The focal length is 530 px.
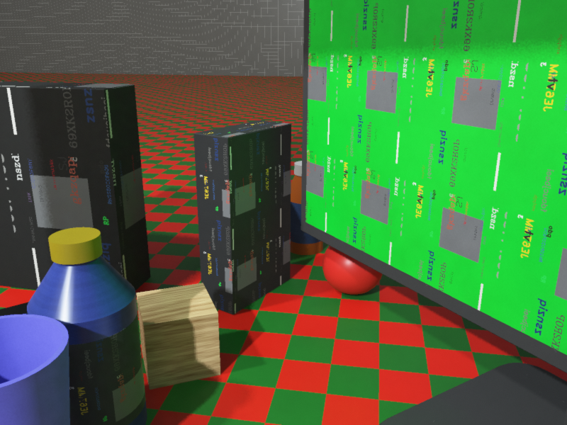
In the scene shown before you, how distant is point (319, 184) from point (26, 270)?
325mm

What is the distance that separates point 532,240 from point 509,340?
0.227 ft

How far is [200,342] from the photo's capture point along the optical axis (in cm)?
40.8

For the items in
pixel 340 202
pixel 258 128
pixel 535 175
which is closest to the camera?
pixel 535 175

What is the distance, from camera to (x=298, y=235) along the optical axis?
652 millimetres

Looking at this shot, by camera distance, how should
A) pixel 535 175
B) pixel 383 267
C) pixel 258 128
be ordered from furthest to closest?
pixel 258 128, pixel 383 267, pixel 535 175

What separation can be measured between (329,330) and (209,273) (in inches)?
5.07

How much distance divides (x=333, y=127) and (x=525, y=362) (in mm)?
254

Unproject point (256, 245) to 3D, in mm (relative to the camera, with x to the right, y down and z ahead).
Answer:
(-26, 33, 525)

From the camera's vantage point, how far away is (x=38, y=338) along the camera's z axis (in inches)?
11.74

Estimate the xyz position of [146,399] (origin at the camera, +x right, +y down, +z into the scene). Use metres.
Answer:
(-0.102, 0.140, 0.393)

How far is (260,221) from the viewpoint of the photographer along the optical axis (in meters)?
0.52

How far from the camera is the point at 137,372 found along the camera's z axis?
0.35 metres

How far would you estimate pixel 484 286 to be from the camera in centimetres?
34.2

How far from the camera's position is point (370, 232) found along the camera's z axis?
43.3 cm

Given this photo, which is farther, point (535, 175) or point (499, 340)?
point (499, 340)

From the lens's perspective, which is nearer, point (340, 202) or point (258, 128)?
point (340, 202)

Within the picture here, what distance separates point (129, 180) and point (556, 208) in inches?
15.36

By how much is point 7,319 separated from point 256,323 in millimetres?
245

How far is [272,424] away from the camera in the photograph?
0.37m

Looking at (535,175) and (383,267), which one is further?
(383,267)

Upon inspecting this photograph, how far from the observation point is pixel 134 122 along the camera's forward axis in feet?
1.75

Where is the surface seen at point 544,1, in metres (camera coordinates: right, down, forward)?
(0.137, -0.111, 0.278)
